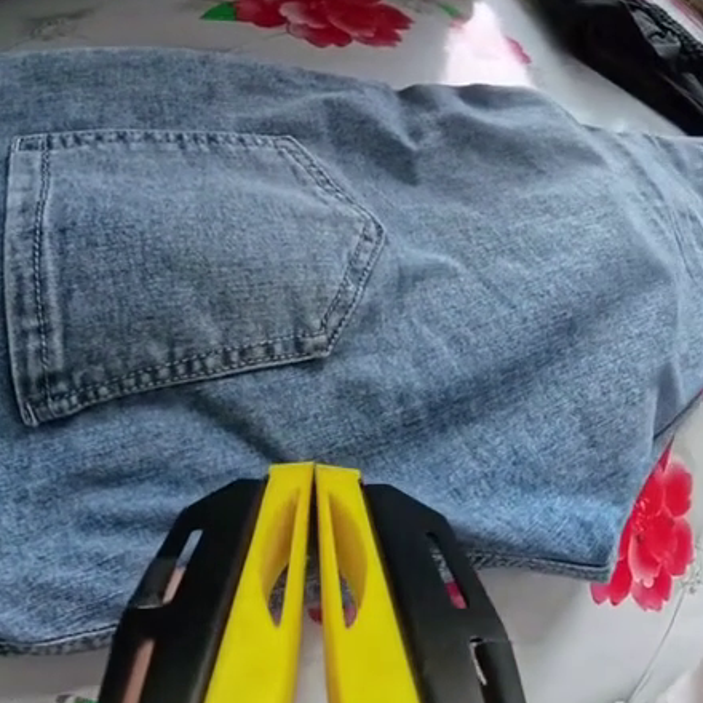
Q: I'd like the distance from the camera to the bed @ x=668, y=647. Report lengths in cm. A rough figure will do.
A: Approximately 28 cm
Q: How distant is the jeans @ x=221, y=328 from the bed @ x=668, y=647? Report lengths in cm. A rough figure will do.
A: Approximately 44 cm
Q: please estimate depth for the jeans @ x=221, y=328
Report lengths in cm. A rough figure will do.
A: Approximately 23 cm
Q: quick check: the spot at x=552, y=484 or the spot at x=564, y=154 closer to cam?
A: The spot at x=552, y=484
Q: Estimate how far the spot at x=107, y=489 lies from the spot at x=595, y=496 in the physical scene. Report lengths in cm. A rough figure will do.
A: Approximately 30 cm
